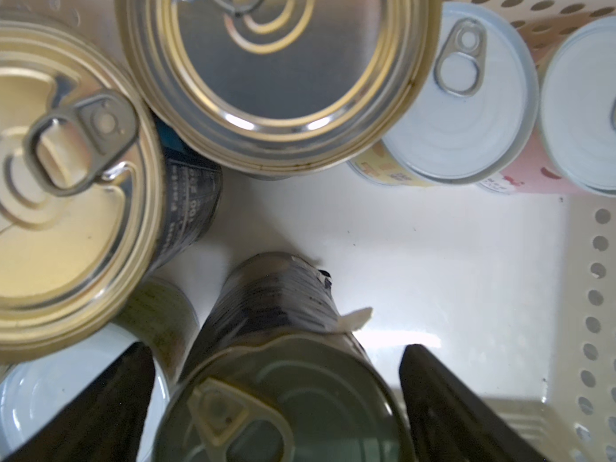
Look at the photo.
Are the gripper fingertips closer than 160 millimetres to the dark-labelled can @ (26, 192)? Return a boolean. True
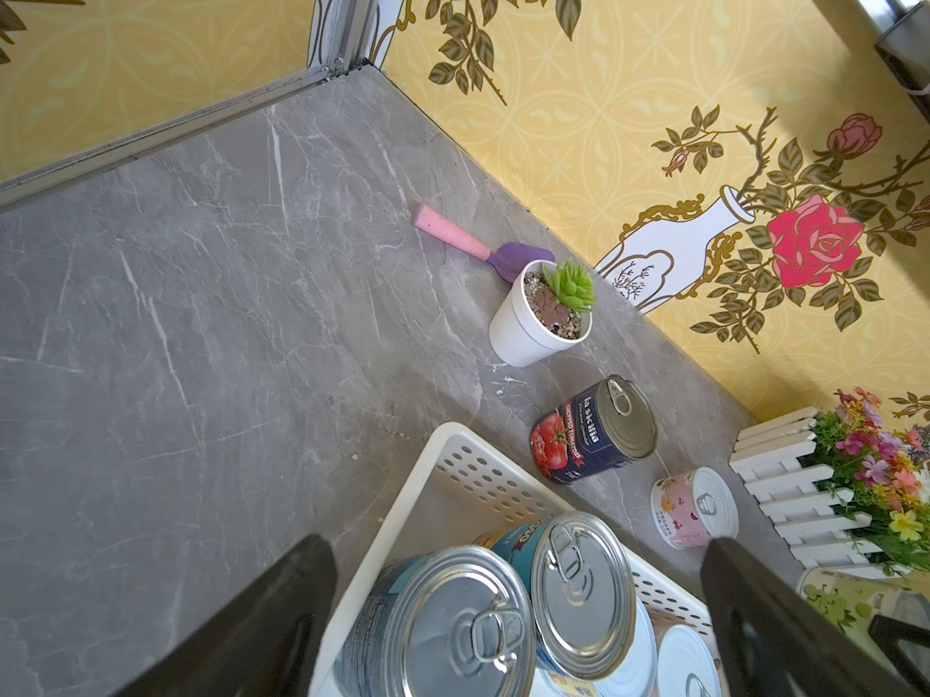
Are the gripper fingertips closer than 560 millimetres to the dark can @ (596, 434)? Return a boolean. True
